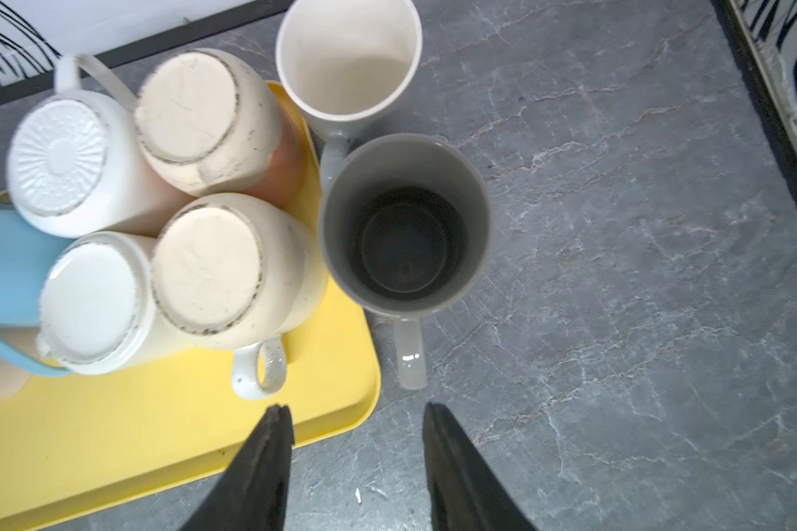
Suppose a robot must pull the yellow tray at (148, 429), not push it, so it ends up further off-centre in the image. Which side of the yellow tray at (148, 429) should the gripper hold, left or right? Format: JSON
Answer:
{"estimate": "left"}
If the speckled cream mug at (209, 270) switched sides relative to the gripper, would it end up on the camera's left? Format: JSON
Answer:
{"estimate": "no"}
